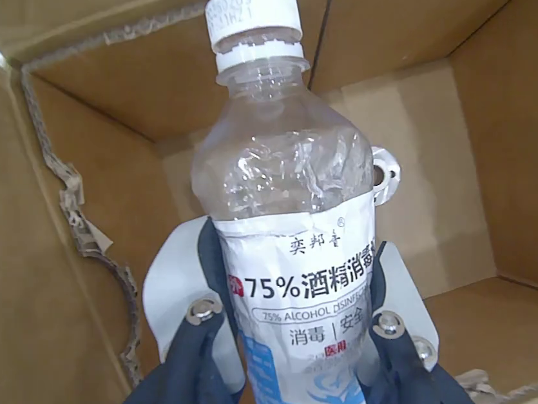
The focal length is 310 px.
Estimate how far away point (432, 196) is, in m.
0.30
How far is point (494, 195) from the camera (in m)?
0.29
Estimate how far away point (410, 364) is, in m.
0.08
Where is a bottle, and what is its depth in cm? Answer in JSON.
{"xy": [281, 173], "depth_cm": 9.2}
